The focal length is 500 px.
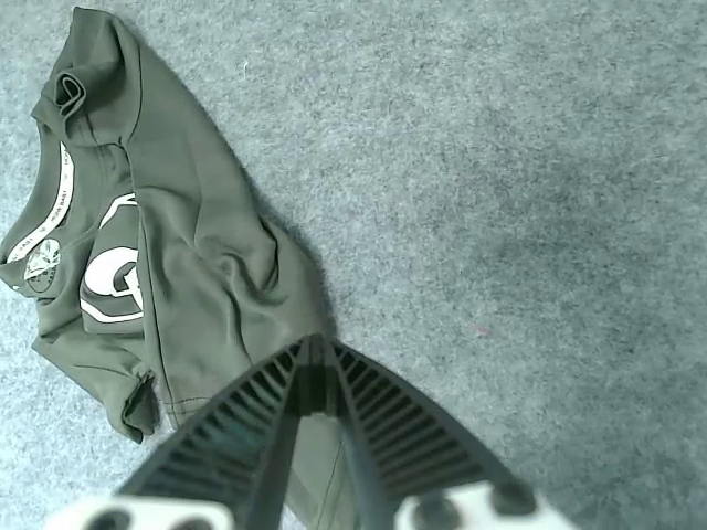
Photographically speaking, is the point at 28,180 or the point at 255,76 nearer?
the point at 255,76

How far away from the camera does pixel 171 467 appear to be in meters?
0.084

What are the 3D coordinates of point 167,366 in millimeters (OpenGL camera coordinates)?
(-108, -58, -292)

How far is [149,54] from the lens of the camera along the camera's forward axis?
350 millimetres

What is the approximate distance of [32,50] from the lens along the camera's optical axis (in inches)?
14.98

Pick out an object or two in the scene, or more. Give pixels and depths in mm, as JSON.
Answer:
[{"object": "olive shirt", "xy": [166, 232], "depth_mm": 313}]

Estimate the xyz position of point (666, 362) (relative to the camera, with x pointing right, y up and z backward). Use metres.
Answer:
(0.156, -0.048, -0.248)

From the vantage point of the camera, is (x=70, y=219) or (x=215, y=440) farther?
(x=70, y=219)

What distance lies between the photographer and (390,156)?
29.9 centimetres

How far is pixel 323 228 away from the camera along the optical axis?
30.1 cm

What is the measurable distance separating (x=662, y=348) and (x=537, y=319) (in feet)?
0.196

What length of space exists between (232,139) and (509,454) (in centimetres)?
24.9

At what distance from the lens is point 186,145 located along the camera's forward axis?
327 millimetres

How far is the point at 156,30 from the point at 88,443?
283mm

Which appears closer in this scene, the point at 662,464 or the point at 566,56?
the point at 662,464

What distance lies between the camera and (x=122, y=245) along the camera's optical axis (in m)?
0.317

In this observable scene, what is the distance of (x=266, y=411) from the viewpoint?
10.1 centimetres

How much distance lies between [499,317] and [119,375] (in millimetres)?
224
